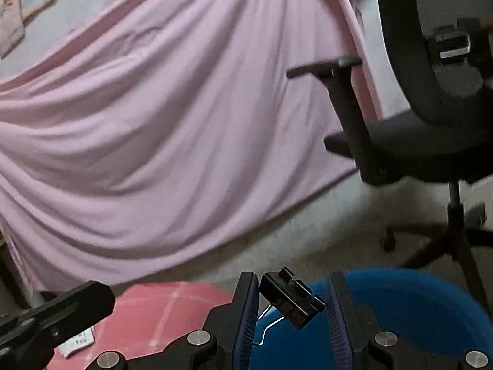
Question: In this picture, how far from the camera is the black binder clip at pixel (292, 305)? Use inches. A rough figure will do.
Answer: The black binder clip at pixel (292, 305) has a depth from the camera of 4 inches.

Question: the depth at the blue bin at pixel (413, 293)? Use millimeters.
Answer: In camera coordinates, the blue bin at pixel (413, 293) has a depth of 271 millimeters.

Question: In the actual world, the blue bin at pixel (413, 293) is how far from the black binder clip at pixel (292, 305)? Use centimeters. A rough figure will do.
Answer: Between the blue bin at pixel (413, 293) and the black binder clip at pixel (292, 305), the distance is 21 centimeters.

